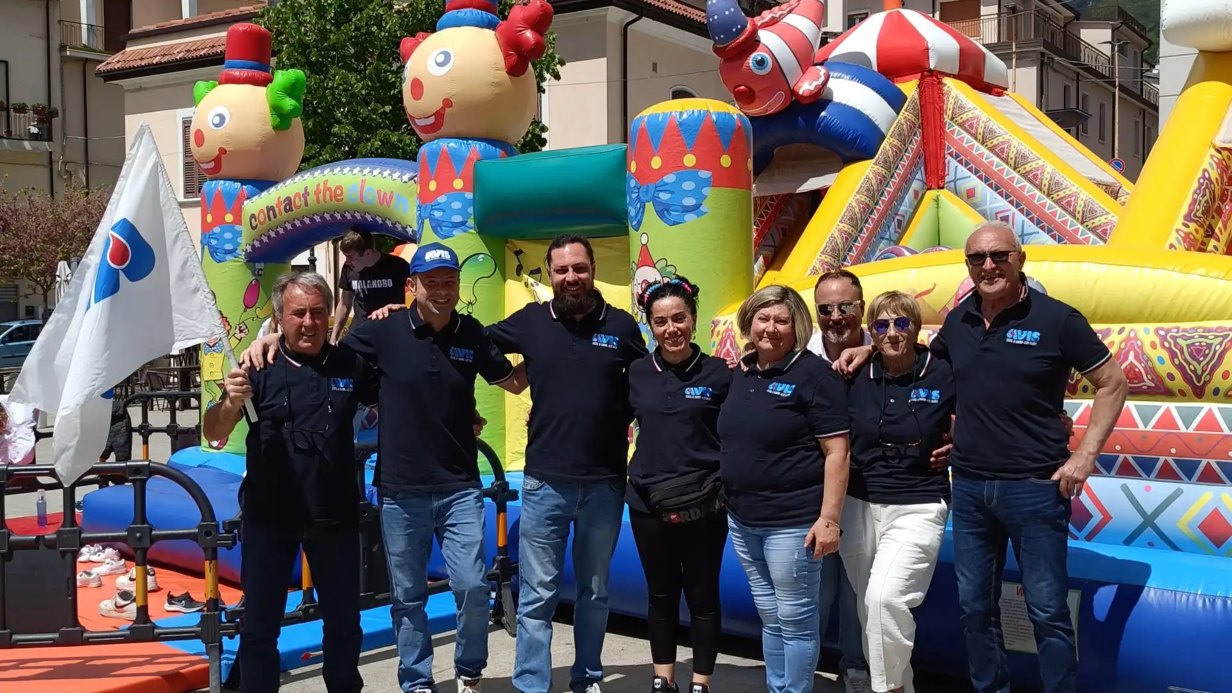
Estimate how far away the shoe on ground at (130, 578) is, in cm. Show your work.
Edge pixels: (115, 581), (157, 582)
True size ≈ 20.6 cm
Apparent size = √((157 − 115)² + (582 − 581)²) = 42 px
Focal length ≈ 1140 px
Depth = focal length × true size ÷ apparent size = 1140 × 20.6 ÷ 42 = 559.1 cm
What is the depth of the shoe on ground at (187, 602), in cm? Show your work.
Edge pixels: (164, 604), (205, 604)
True size ≈ 19.0 cm
Apparent size = 205 − 164 = 41 px
Depth = focal length × true size ÷ apparent size = 1140 × 19.0 ÷ 41 = 528.3 cm
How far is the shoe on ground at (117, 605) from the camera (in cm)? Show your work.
Edge pixels: (98, 605), (136, 605)
True size ≈ 17.7 cm
Apparent size = 136 − 98 = 38 px
Depth = focal length × true size ÷ apparent size = 1140 × 17.7 ÷ 38 = 531.0 cm
